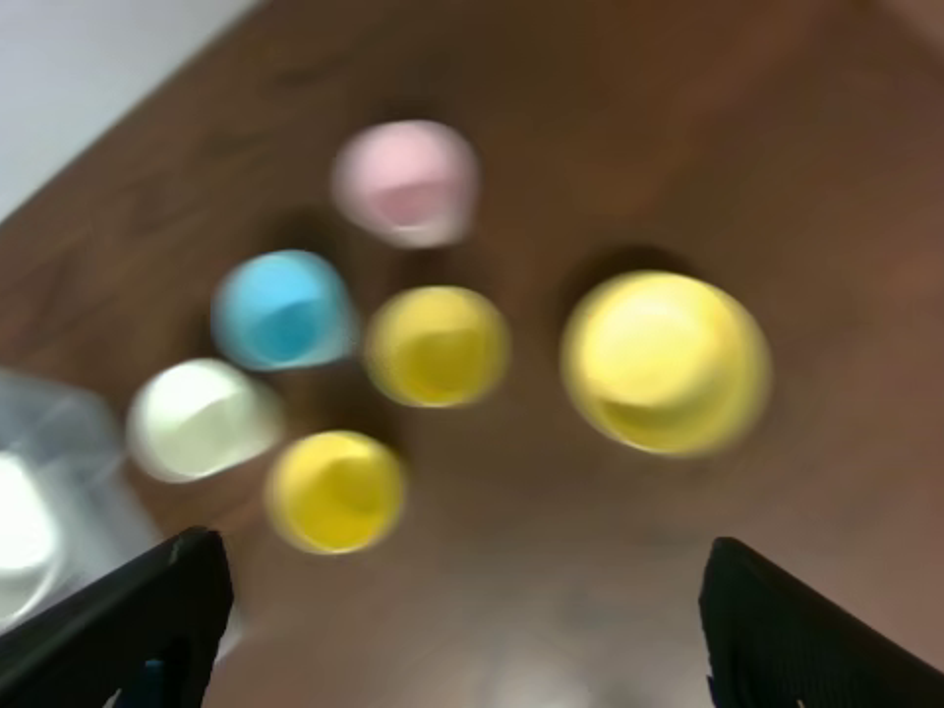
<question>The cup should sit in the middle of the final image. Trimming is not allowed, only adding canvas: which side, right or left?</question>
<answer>Left.</answer>
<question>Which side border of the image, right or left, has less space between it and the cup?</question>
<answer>Left.</answer>
